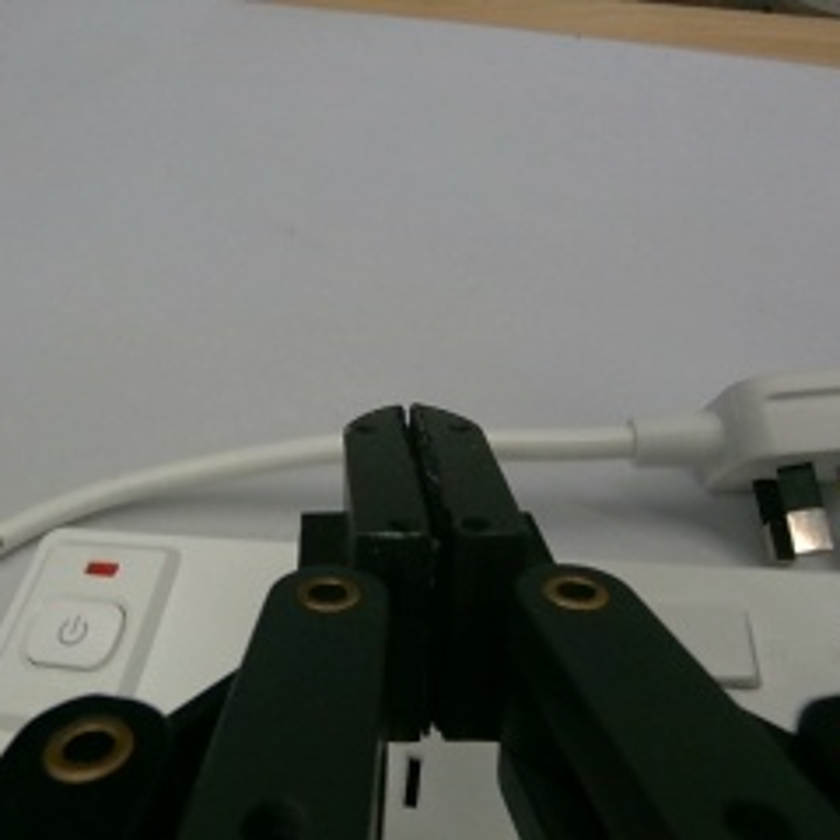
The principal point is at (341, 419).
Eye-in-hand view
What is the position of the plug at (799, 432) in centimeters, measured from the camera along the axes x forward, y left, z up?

[14.1, -8.5, -0.2]

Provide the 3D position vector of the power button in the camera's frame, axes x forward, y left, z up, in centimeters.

[14.1, 4.9, -3.8]

